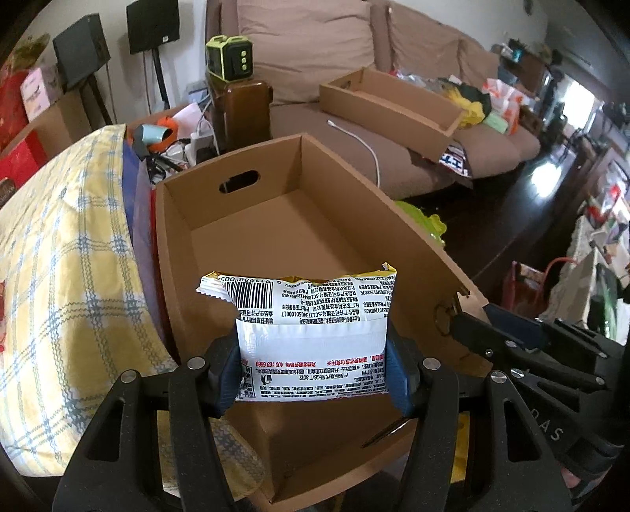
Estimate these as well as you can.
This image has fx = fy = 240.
Q1. the camera and the spot at 364,368 less than 6 cm apart? Write 1 for yes and 0 for no.
A1. 0

Q2. How much is the distance from the spot at 473,116 to the spot at 355,360? [cm] Tell me briefly.
A2. The distance is about 89.1 cm.

Q3. Work out how far the spot at 219,101 is from the camera's viewpoint. [cm] Tell me briefly.
A3. Its depth is about 31.2 cm.

Q4. Which one's further back, the spot at 353,371 or the spot at 274,273? Tell me briefly.
A4. Farther: the spot at 274,273

Q5. Say which is nearer to the lens: the spot at 349,340 or the spot at 473,116. Tell me briefly.
A5. The spot at 349,340, it seems.

Q6. Checking: how far is the spot at 355,360 from my camera right now? [cm] Tell me briefly.
A6. 8.7 cm.

